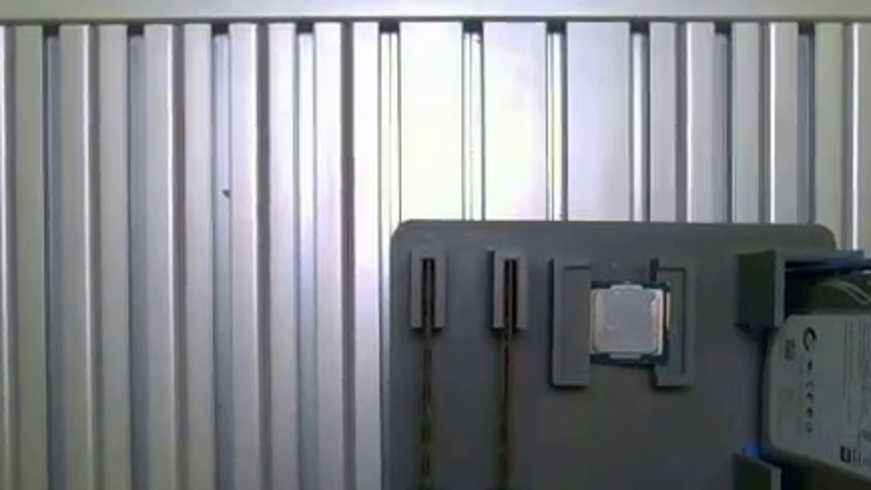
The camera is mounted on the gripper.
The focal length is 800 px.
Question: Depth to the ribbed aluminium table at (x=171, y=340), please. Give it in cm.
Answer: It's 37.2 centimeters away.

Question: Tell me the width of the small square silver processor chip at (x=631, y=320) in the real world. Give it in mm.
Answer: Probably around 34 millimeters.

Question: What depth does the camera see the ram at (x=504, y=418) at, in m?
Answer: The ram at (x=504, y=418) sits about 0.362 meters away.

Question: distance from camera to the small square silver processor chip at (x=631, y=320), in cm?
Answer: Around 35.6 centimeters.

